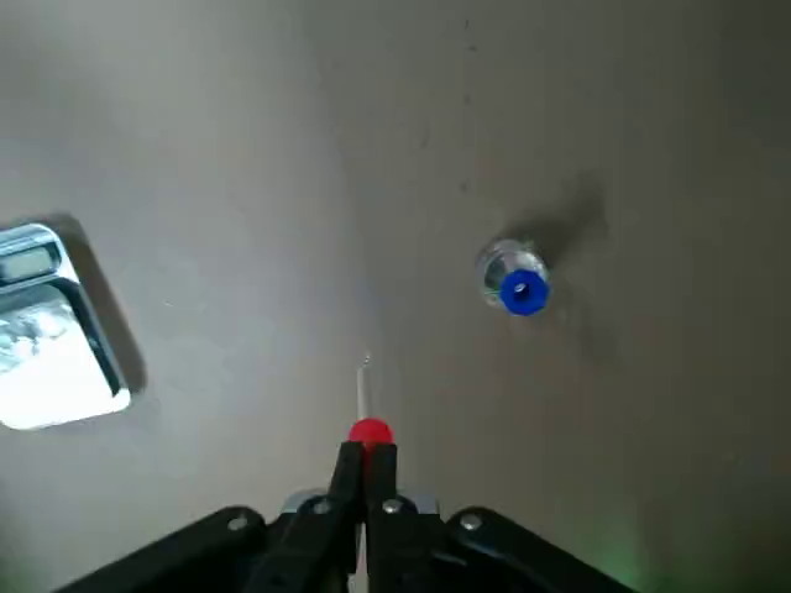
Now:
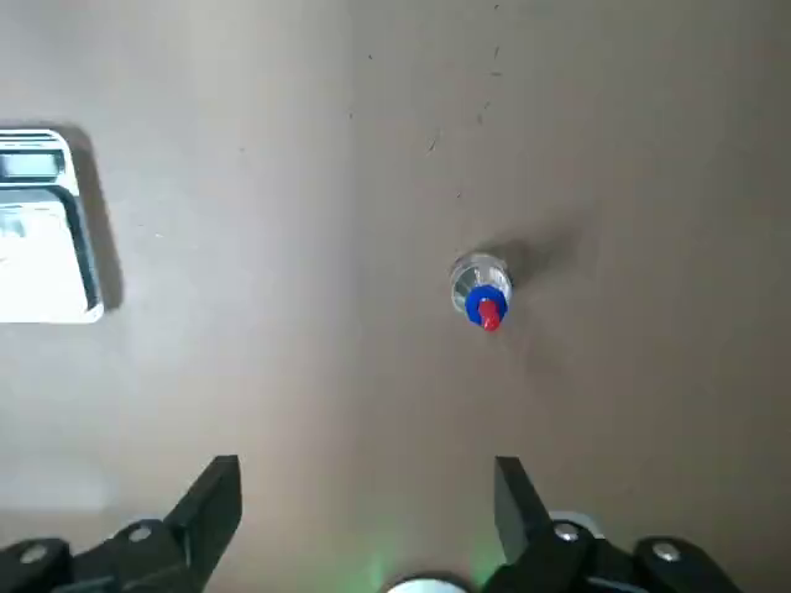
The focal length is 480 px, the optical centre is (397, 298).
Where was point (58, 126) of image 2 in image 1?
[45, 219]
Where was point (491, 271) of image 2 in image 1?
[518, 255]
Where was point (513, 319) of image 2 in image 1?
[555, 299]
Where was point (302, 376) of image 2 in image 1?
[346, 414]
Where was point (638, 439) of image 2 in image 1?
[723, 399]
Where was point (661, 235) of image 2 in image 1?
[691, 172]
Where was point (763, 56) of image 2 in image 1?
out of view
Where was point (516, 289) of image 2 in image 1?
[551, 268]
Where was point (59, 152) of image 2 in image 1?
[52, 244]
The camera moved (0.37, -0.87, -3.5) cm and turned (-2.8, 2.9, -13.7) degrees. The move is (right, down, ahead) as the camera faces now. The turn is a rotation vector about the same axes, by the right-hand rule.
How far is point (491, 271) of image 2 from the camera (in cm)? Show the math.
Match in image 1: (518, 255)
Lens distortion: small
With the camera's turn undone = (518, 255) rotated by (2.8, -2.9, 13.7) degrees = (503, 259)
Disparity in x = 503 - 491 = 12 px
Pixels from centre = 503 - 397 = 106 px
Depth = (focal length * move right - pixels from centre * move ahead) / disparity = (480 * 0.37 - 106 * (-3.5)) / 12 = (177.6 - (-371)) / 12 = 548.6 / 12 = 45.7 cm
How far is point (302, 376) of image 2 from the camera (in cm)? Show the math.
Match in image 1: (346, 414)
Lens distortion: small
With the camera's turn undone = (346, 414) rotated by (2.8, -2.9, 13.7) degrees = (299, 372)
Disparity in y = 372 - 376 = -4 px, too small to triangulate
Estimated depth ~ 55.8 cm
